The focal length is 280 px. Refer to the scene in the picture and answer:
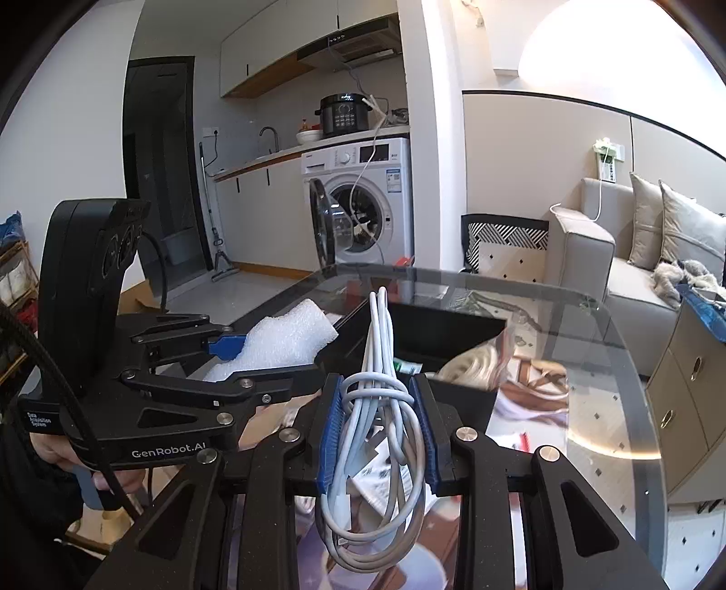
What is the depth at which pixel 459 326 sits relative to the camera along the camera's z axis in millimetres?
309

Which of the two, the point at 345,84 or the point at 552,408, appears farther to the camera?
the point at 345,84

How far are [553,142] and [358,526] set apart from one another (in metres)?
1.747

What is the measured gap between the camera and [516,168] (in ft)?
4.199

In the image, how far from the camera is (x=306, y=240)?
5.562 ft

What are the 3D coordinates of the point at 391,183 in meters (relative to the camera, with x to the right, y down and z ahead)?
(0.069, -0.582, 1.144)

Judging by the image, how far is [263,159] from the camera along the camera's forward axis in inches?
61.02

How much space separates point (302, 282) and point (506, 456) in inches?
24.56

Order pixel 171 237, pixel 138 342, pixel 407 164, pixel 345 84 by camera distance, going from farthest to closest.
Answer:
pixel 171 237 → pixel 345 84 → pixel 407 164 → pixel 138 342

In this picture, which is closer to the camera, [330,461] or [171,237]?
[330,461]

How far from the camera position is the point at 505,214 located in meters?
1.456

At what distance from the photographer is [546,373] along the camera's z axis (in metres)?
0.299

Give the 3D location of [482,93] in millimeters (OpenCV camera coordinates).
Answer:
(615, -1280, 1143)

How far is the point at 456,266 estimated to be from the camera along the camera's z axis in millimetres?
1544

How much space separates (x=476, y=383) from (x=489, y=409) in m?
0.025

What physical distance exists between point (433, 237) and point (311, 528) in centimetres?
121.0

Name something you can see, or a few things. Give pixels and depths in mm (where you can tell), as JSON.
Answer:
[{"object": "round glass table", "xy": [613, 363]}, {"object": "coiled white cable", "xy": [377, 427]}, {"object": "foam", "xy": [281, 341], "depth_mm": 153}, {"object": "washing machine", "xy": [363, 204], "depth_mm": 1275}, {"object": "bagged beige coil", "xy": [477, 363], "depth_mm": 240}, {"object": "box", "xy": [449, 334], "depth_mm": 319}]

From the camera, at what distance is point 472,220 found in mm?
1535
